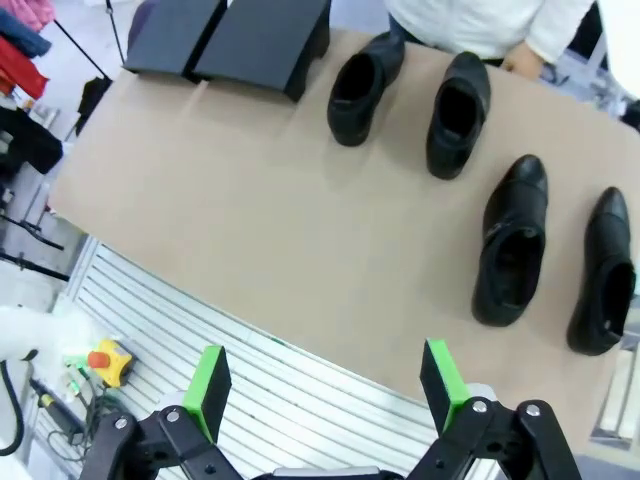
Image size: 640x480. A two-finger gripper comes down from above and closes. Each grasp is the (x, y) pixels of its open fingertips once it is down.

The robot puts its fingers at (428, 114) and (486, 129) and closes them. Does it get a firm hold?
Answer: Yes

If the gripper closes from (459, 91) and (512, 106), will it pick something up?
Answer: No

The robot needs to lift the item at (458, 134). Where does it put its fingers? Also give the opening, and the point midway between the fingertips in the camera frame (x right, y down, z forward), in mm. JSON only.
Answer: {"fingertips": [[436, 81], [492, 100]], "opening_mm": 85, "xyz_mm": [208, -220, 458]}

